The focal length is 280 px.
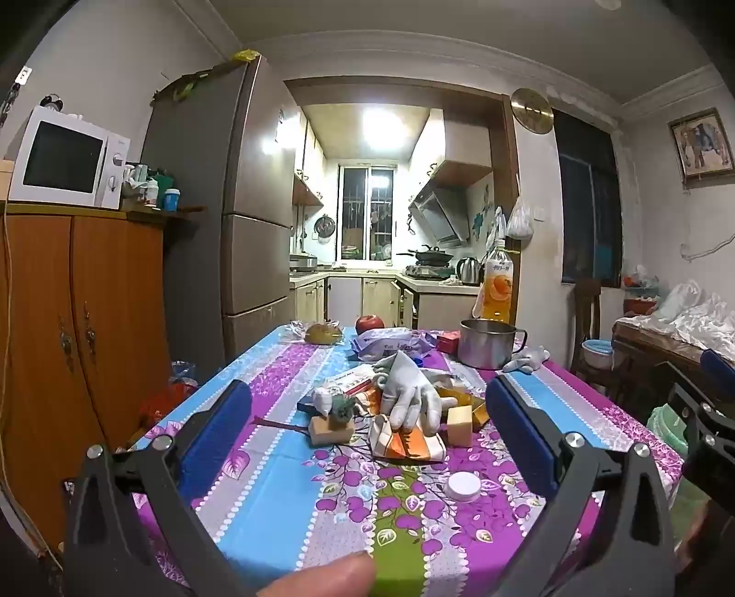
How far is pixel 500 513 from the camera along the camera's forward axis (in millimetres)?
198

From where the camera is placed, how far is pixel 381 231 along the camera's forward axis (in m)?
3.737

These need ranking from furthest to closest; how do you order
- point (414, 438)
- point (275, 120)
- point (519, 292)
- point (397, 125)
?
point (397, 125), point (519, 292), point (275, 120), point (414, 438)

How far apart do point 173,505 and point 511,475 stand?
33.4 cm

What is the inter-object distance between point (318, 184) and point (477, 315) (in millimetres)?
2362

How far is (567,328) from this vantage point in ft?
5.175

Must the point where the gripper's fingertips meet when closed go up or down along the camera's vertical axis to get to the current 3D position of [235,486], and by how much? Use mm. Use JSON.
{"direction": "down", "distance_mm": 157}

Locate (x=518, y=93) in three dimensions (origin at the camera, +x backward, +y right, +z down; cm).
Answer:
(-131.2, 101.0, -143.3)

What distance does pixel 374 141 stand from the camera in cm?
287.5

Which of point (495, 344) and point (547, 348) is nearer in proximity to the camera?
point (495, 344)

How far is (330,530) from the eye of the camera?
0.188 m

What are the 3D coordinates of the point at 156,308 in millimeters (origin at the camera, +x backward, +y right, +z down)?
(-748, -718, 16)

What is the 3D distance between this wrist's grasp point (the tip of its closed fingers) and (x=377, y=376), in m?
0.299

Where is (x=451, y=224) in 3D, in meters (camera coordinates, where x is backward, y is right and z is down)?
(-2.355, 0.720, -0.700)

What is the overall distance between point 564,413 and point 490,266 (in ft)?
1.501

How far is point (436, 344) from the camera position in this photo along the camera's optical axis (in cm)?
65.7

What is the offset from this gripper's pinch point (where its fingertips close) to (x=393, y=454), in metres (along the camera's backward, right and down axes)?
(-0.156, 0.027, 0.137)

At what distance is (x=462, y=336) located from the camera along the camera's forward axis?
2.020ft

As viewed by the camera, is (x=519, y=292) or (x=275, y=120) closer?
(x=275, y=120)

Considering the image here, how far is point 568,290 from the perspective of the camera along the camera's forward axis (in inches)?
60.83

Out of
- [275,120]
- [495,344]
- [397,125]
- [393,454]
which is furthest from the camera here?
[397,125]

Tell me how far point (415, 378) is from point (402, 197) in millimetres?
3577

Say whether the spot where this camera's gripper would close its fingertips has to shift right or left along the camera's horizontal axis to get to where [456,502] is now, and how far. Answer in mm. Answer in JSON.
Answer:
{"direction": "right", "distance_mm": 87}

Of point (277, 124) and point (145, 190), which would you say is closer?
point (145, 190)

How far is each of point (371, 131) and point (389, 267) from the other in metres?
1.756

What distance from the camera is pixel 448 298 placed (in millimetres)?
1808

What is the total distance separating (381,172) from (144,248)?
345.5 centimetres
